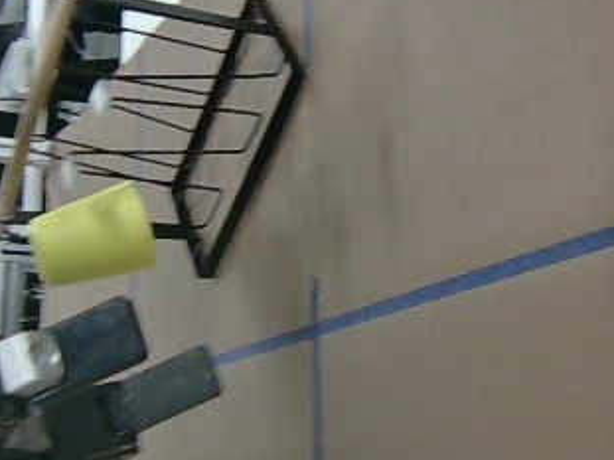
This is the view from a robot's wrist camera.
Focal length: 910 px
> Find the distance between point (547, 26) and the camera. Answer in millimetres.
about 474 millimetres
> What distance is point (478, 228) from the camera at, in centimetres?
about 51.3 centimetres
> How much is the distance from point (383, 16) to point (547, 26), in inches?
about 6.8 inches
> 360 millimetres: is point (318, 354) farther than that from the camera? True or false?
true
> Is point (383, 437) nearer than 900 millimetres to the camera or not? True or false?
true
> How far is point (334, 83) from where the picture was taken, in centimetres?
about 67.7 centimetres
